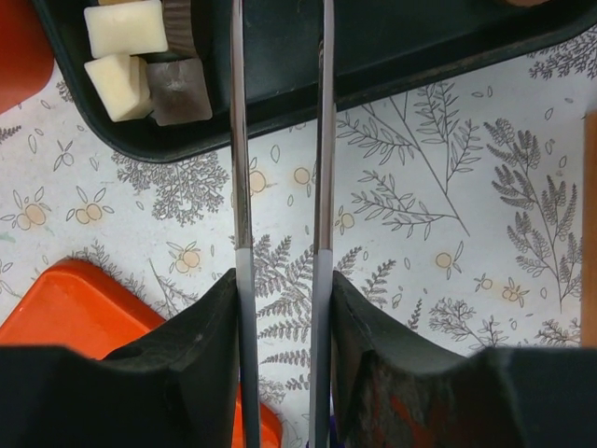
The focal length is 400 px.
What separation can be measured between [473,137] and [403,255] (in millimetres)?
68

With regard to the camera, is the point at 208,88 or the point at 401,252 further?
the point at 401,252

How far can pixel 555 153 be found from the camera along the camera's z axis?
0.197m

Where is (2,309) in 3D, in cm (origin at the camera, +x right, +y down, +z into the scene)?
(-19.0, 5.5, 25.0)

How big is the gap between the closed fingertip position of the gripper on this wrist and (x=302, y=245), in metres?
0.073

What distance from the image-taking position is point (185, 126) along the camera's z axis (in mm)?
193

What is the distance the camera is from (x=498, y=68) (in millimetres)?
187

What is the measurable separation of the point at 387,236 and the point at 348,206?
0.027m

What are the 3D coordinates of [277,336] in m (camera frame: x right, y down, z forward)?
(-0.013, 0.067, 0.240)

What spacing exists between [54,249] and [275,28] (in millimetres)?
177

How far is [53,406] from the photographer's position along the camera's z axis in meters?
0.035

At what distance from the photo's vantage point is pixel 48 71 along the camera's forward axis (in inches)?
7.85

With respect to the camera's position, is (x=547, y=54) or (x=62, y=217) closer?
(x=547, y=54)

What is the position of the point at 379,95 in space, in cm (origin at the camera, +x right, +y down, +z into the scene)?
(3.4, -5.4, 17.2)

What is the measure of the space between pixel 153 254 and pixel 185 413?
7.02 inches

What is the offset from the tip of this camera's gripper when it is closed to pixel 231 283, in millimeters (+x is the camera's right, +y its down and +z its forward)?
(-16, -2, -24)

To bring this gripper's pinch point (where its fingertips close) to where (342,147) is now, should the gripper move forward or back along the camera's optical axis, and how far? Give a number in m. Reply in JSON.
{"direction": "forward", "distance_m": 0.054}

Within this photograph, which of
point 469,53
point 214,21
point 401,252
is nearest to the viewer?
point 469,53

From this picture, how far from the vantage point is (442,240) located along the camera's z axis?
0.214m

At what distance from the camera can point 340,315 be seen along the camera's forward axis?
108mm

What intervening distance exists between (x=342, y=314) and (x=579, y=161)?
0.535 feet

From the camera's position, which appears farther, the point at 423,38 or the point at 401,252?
the point at 401,252

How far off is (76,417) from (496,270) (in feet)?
0.719

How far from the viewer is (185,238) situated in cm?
22.5

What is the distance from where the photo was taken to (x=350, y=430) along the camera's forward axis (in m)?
0.095

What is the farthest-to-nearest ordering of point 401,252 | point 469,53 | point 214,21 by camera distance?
point 401,252, point 214,21, point 469,53

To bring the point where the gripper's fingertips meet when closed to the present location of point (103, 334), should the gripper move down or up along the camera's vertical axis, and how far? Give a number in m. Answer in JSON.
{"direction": "down", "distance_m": 0.047}
